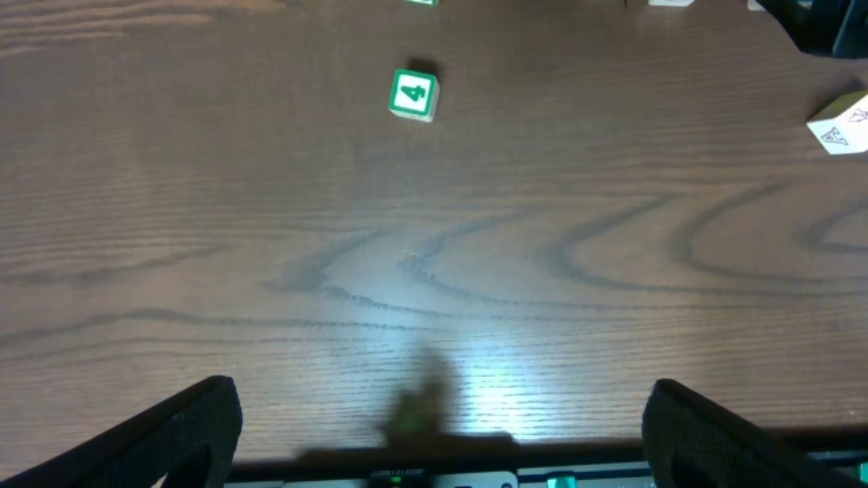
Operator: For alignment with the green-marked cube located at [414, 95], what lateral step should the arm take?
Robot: Best guess: 0.6 in to the left.
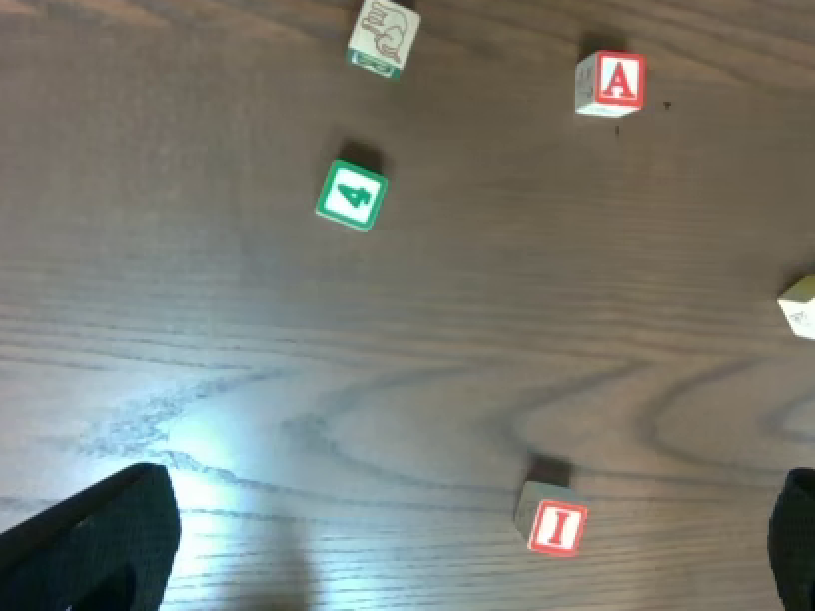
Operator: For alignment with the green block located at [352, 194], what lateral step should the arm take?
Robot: Best guess: 2.3 in to the left.
